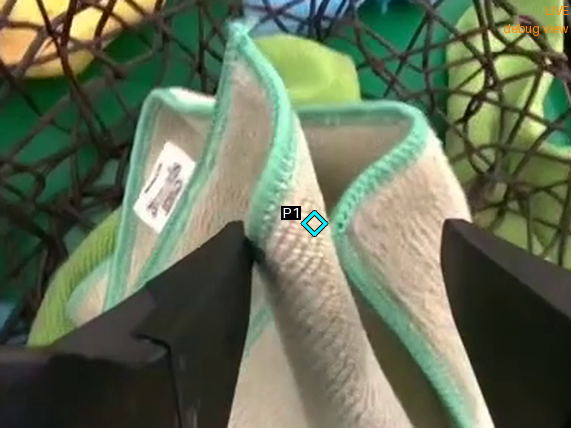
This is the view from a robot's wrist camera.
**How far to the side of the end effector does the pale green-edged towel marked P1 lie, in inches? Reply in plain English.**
About 0.3 in to the left.

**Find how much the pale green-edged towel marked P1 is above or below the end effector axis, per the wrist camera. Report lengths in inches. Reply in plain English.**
Looks like 0.4 in up.

